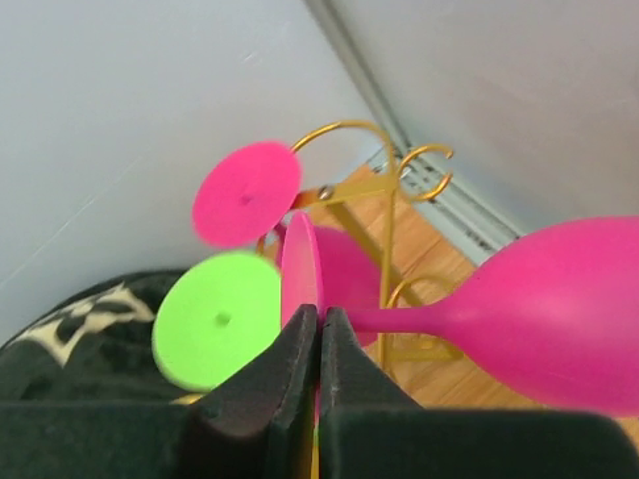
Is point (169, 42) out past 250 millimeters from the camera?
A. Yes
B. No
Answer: A
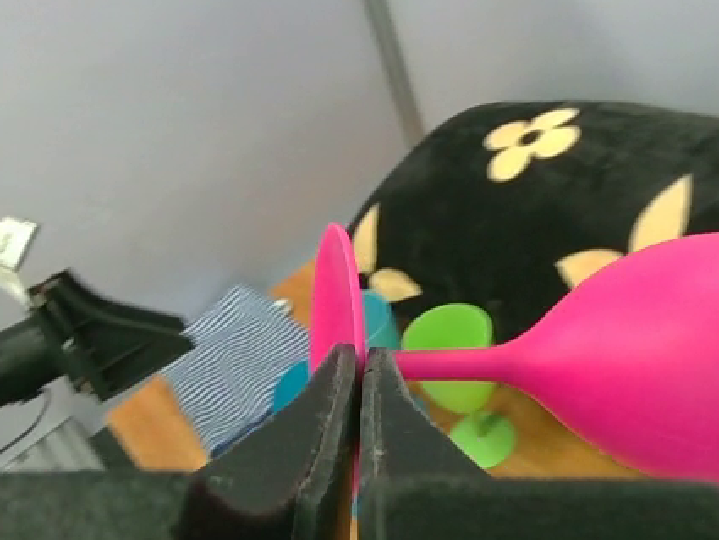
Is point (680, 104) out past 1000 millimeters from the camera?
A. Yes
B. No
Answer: B
